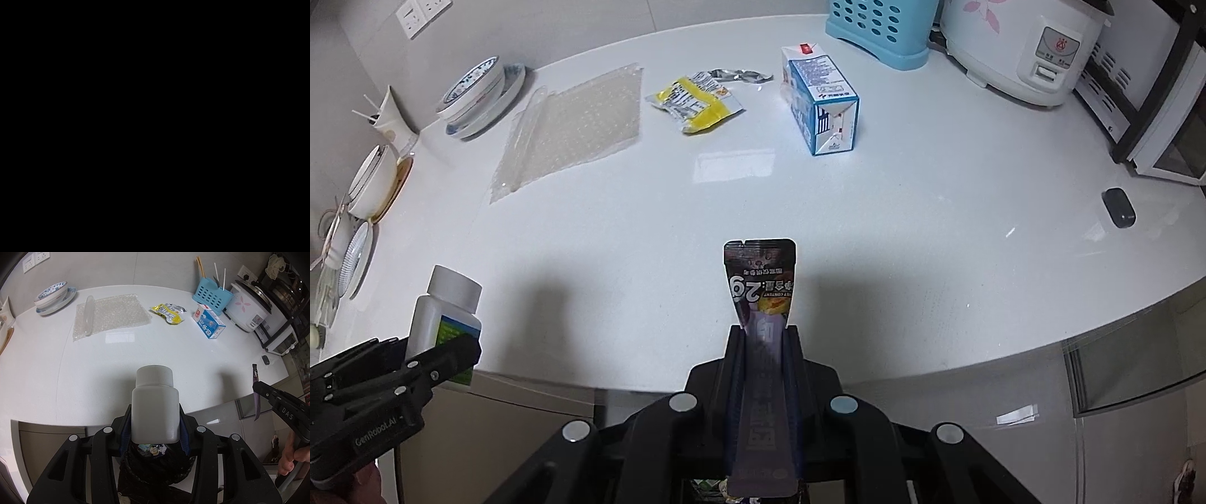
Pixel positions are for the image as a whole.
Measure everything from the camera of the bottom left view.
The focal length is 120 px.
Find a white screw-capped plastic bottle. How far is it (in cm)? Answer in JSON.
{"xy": [155, 403], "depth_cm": 9.2}
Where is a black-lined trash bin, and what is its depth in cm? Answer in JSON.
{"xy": [155, 463], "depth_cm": 48.5}
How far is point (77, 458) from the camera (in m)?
0.05
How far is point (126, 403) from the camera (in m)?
0.22
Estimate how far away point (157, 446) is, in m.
0.58
